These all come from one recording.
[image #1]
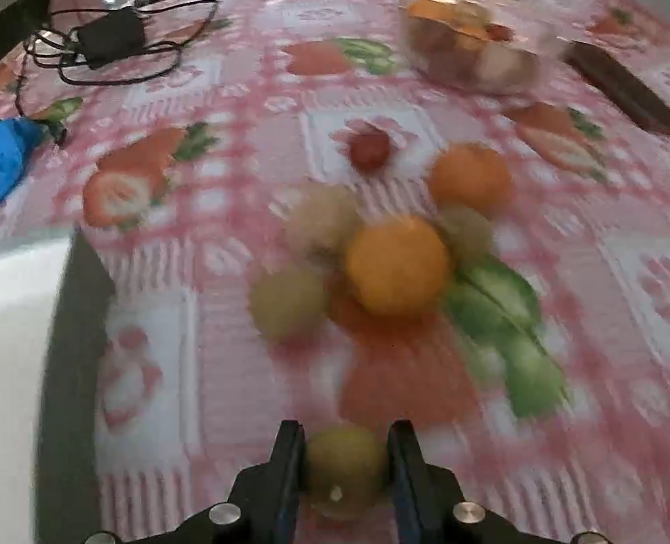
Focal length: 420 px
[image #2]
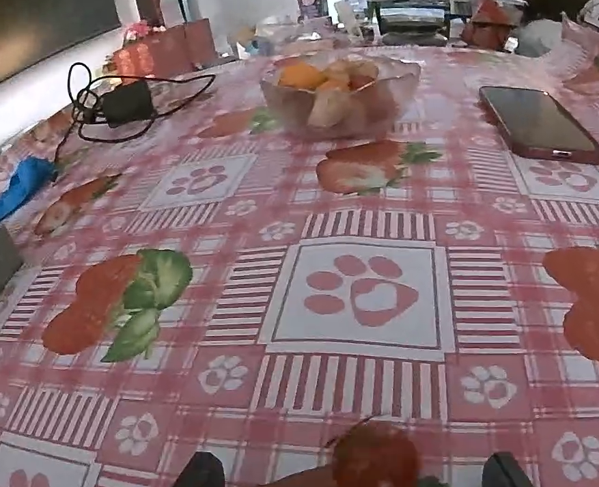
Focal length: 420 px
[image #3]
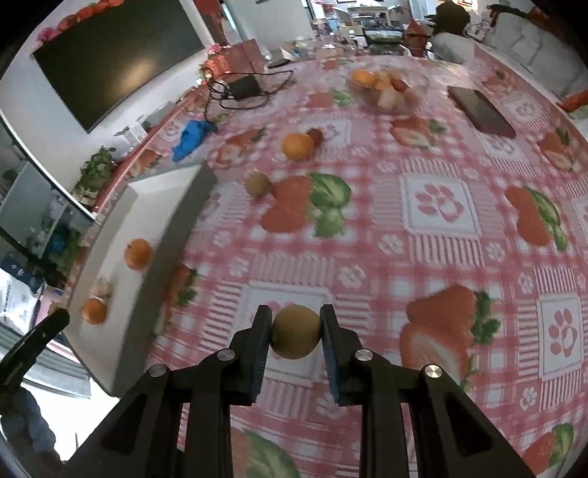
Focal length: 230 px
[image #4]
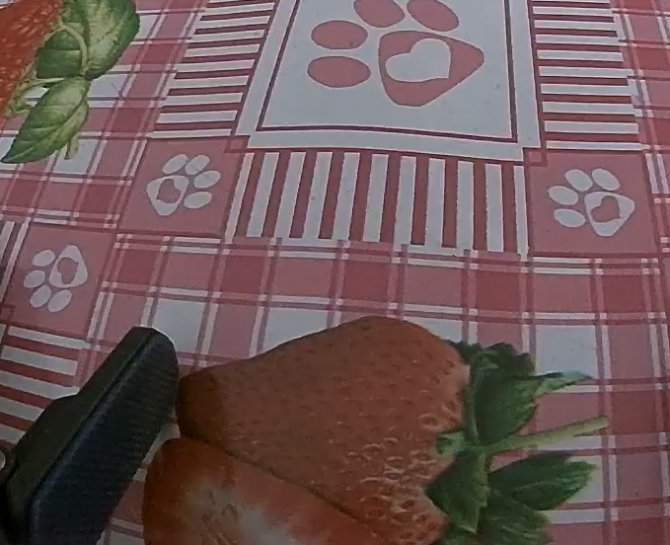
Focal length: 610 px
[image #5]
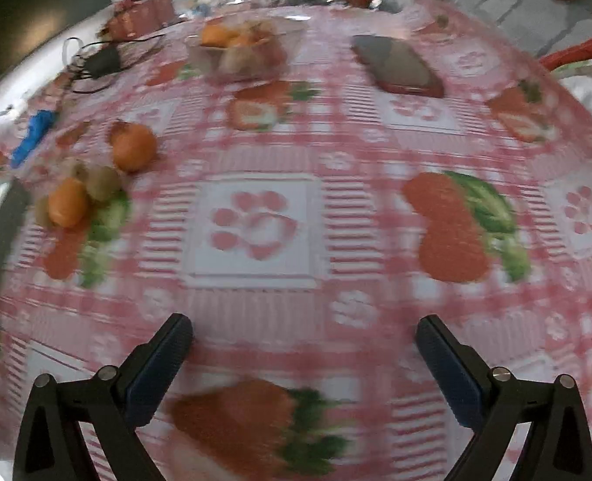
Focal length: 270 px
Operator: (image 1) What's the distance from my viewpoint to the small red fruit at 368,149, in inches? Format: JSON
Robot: {"result_in": 7.4}
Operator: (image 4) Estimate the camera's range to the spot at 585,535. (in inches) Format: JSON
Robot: {"result_in": 3.9}
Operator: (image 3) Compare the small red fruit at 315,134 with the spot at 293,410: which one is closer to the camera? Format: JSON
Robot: {"result": "spot at 293,410"}
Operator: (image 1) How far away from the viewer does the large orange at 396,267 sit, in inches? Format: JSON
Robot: {"result_in": 5.1}
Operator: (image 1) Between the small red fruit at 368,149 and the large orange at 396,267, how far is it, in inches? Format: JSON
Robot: {"result_in": 3.2}
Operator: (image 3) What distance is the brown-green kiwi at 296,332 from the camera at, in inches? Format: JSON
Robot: {"result_in": 3.9}
